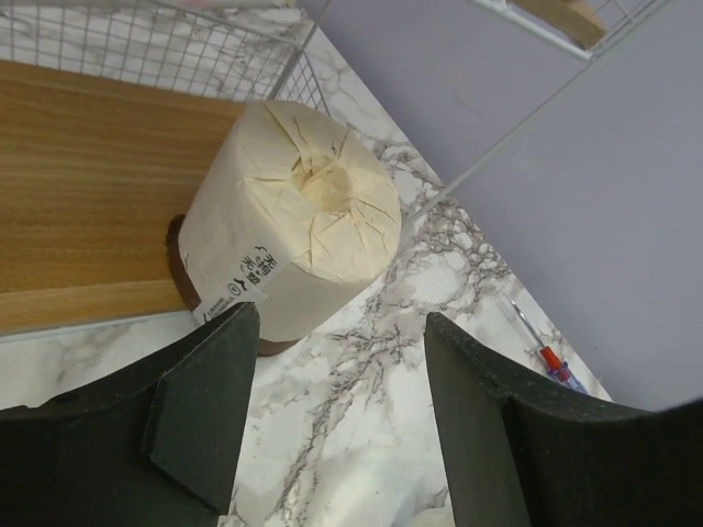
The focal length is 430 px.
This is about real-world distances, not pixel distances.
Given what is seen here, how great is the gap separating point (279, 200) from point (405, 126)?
16.05 inches

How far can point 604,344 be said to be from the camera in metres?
0.547

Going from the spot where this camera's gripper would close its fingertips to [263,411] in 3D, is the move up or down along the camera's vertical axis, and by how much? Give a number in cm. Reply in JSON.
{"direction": "down", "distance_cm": 7.6}

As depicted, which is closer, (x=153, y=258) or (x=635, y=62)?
(x=153, y=258)

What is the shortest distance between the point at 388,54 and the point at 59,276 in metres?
0.458

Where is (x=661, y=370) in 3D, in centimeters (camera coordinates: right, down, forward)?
(37.7, 12.5, 52.2)

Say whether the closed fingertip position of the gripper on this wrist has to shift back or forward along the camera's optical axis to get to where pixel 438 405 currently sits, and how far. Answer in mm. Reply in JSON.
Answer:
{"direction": "back", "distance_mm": 23}

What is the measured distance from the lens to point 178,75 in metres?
0.380

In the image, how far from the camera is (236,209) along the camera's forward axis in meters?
0.205

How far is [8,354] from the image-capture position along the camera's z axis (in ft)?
0.733

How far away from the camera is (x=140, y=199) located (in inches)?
11.49

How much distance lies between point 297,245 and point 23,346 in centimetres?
16.3

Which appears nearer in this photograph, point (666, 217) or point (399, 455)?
point (399, 455)

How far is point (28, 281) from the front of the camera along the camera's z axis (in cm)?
23.2

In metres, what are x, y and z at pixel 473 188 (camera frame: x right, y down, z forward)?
(0.154, -0.104, 0.554)

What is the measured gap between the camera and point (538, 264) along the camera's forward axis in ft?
1.803

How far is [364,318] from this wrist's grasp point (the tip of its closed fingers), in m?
0.226

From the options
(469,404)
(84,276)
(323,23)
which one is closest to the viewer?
(469,404)

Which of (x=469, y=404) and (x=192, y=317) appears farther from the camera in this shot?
(x=192, y=317)

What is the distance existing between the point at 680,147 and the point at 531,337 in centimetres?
24.6

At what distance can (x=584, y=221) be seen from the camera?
496 millimetres

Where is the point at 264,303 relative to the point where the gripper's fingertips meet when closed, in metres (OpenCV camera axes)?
(-0.041, 0.000, 0.079)

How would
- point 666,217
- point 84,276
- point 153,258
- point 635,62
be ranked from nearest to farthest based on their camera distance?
point 84,276 < point 153,258 < point 635,62 < point 666,217

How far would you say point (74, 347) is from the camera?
0.241 m

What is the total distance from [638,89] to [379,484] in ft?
1.421

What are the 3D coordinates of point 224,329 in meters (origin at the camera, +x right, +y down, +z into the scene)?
(-0.037, 0.018, 0.123)

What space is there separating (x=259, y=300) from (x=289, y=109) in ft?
0.355
